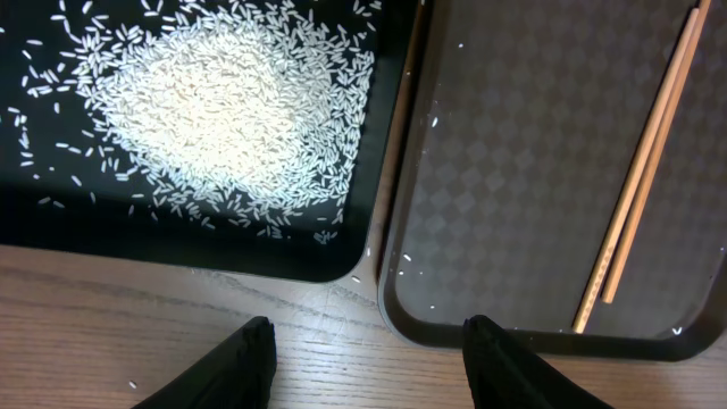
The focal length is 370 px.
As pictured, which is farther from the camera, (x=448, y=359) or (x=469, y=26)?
(x=448, y=359)

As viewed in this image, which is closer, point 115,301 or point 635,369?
point 115,301

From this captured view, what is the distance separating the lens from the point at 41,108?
0.199 m

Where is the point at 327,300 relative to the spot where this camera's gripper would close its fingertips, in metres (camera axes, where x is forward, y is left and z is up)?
(0.159, 0.026, -0.032)

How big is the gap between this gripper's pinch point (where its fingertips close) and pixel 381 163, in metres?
0.133

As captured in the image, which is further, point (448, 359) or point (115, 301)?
point (448, 359)

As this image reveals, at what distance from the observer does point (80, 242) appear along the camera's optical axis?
19.4 centimetres

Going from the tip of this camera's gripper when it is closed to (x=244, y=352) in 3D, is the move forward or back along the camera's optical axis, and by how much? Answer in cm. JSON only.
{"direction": "back", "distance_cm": 2.2}

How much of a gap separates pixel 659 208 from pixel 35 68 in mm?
413

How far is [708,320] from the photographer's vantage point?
30.4cm

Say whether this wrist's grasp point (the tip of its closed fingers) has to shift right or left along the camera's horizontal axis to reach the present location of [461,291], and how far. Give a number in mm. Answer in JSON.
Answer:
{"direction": "right", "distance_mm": 70}

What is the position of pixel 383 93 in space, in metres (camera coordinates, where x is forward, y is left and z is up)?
(0.222, -0.010, 0.067)

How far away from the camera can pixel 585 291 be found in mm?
284

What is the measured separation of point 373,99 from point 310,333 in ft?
0.536

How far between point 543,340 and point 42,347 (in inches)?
13.67

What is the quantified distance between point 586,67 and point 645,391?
0.938 ft

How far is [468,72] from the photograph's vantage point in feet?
0.756

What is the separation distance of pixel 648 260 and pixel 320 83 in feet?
0.923

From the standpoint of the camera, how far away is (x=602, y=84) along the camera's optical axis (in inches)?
9.69

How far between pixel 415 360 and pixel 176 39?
0.864 feet

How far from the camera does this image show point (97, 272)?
226mm

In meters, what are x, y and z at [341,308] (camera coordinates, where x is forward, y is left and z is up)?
(0.257, 0.017, -0.072)

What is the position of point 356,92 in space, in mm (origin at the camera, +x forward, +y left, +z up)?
(223, 6, 68)

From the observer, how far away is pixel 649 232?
0.917ft

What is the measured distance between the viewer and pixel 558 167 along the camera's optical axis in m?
0.255

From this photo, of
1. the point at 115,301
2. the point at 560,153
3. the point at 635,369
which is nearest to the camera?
the point at 115,301

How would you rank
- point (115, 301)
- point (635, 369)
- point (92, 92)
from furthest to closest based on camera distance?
point (635, 369) → point (115, 301) → point (92, 92)
